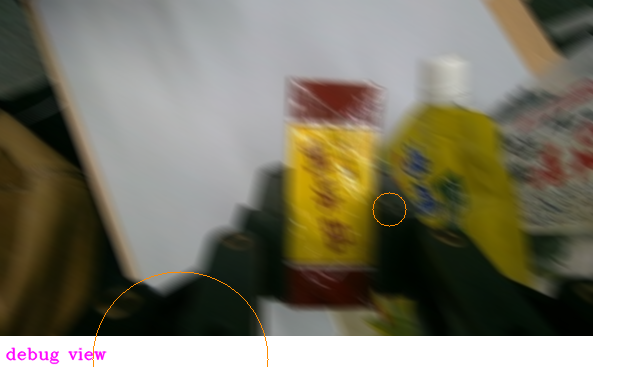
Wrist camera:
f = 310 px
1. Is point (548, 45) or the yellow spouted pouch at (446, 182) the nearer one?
the yellow spouted pouch at (446, 182)
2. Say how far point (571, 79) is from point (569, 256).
about 12.1cm
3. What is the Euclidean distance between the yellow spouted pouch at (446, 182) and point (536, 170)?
about 8.6cm
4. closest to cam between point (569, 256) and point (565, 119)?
point (569, 256)
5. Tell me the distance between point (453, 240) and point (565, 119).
about 19.0cm
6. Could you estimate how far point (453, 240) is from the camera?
about 6.8cm
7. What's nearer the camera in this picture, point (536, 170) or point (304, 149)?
point (304, 149)
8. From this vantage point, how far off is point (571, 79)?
about 20.4cm
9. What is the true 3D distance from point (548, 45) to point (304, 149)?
about 49.6cm
